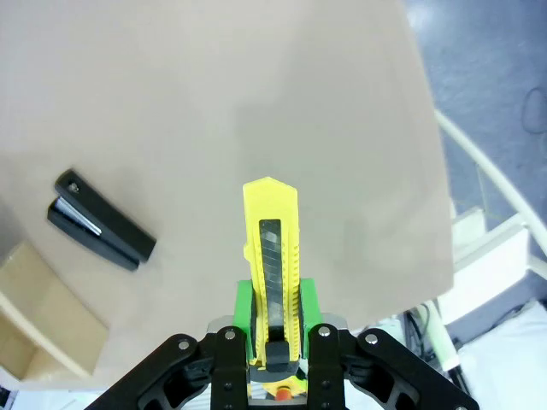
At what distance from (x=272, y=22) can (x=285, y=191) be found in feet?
0.55

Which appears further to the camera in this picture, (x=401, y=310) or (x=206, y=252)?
(x=401, y=310)

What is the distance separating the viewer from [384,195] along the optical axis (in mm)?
297

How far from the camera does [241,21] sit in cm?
20.9

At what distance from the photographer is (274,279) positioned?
0.13 m

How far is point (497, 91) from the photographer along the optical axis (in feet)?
3.52

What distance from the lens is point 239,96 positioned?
24.1cm

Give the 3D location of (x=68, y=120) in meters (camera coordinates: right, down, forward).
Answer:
(-0.191, -0.085, 0.236)

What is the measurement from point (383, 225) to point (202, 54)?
24.1 cm

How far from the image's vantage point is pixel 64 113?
0.762ft

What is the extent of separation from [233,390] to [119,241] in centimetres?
23.9

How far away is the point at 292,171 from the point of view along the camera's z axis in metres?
0.28

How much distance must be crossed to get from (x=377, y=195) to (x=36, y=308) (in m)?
0.41

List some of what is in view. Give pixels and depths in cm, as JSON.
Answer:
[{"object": "tan table", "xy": [214, 94], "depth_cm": 23.8}, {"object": "box", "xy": [39, 321], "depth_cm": 27.6}, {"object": "slim yellow stick", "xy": [271, 231], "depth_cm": 12.4}]

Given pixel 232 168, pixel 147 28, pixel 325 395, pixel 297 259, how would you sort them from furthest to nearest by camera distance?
pixel 232 168
pixel 147 28
pixel 297 259
pixel 325 395

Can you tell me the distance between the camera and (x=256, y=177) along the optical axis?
0.920 ft

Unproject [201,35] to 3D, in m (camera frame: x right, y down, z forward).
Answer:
(-0.057, -0.138, 0.212)

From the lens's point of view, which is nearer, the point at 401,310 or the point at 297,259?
the point at 297,259
